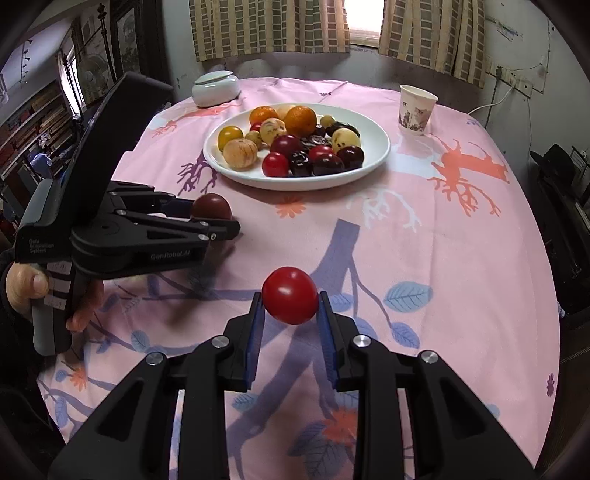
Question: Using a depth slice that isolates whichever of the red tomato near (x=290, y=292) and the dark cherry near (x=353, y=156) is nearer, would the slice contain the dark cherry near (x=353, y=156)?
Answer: no

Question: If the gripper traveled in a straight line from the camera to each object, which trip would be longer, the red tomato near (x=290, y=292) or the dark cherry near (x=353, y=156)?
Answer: the dark cherry

